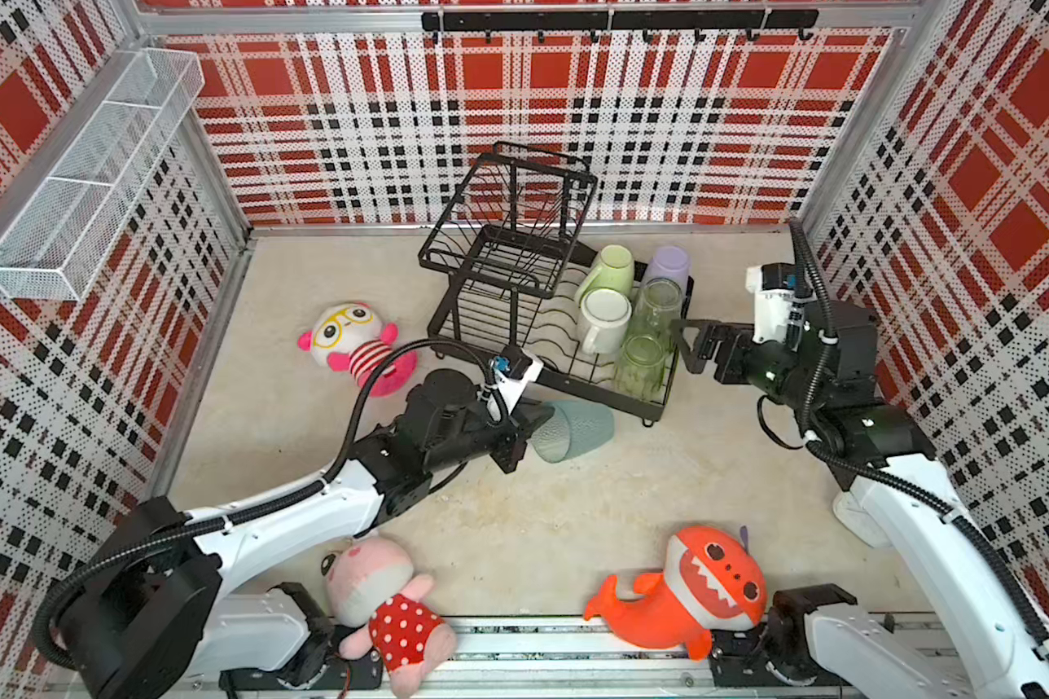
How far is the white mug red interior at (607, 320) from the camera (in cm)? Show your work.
Opposite edges: (607, 288), (607, 352)
Real size ≈ 10.6 cm
Apparent size = 352 − 288 = 64 px
Focal length ≈ 600 px
Distance = focal length × real size / apparent size = 600 × 10.6 / 64 = 99.4 cm
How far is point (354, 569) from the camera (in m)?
0.751
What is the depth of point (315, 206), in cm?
124.6
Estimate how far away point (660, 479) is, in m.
0.906
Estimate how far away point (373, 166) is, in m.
1.176
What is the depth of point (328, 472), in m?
0.559
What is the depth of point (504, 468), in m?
0.717
